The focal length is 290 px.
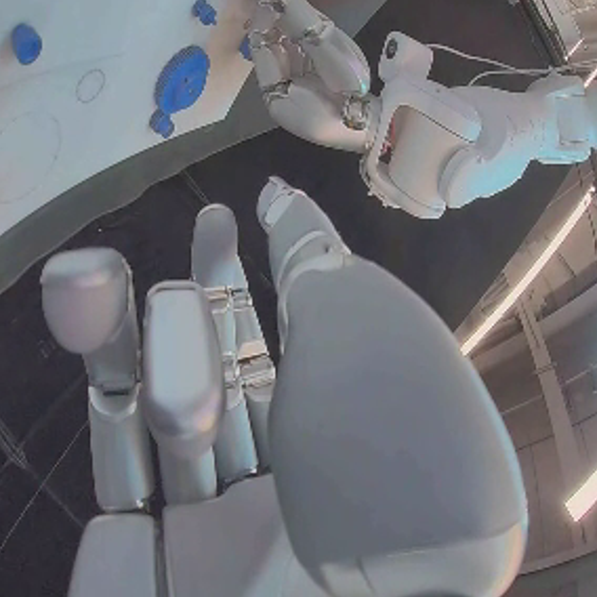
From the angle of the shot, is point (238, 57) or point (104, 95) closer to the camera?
point (104, 95)

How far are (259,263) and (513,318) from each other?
9.704ft

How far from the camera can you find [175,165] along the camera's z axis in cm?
38.8

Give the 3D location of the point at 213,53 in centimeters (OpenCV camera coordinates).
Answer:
(-9.2, -20.7, 25.1)

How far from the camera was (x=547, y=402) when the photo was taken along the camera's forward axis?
1.697 m

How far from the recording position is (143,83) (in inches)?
7.84

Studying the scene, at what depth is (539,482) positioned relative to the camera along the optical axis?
1790 mm

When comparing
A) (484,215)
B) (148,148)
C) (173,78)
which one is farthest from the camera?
(484,215)

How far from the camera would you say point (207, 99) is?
318 mm

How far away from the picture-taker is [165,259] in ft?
2.508

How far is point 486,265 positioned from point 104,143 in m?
1.467

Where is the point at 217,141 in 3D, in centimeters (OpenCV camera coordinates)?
(-14.5, -22.2, 46.5)

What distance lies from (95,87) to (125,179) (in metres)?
0.146

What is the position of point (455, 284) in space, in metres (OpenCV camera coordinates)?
(0.739, -0.053, 1.216)

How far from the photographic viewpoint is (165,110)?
237 mm

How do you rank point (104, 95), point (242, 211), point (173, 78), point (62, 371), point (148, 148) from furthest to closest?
1. point (242, 211)
2. point (62, 371)
3. point (148, 148)
4. point (173, 78)
5. point (104, 95)

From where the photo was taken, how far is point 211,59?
0.257 m

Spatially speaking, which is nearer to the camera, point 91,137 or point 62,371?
point 91,137

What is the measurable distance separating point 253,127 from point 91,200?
0.399m

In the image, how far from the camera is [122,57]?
0.517ft

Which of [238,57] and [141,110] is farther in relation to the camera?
[238,57]

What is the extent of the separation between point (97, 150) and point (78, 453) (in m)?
0.646

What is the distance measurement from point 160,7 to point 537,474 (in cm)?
319.0
